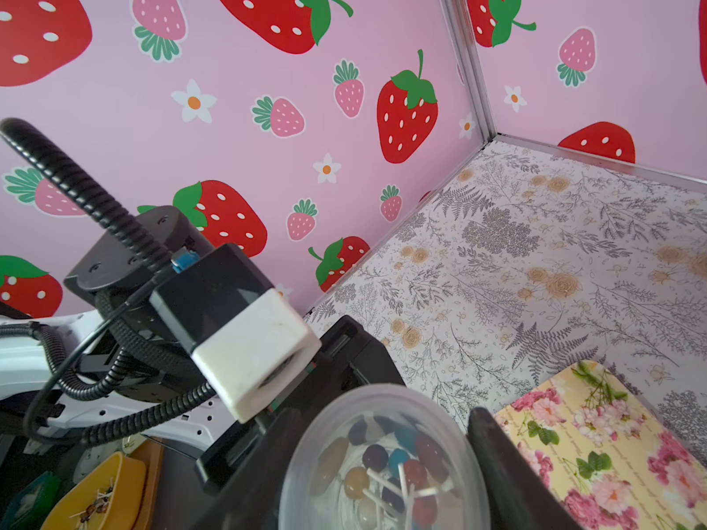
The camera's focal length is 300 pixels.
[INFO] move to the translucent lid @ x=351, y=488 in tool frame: left 0.9 cm, down 0.3 cm, back 1.5 cm
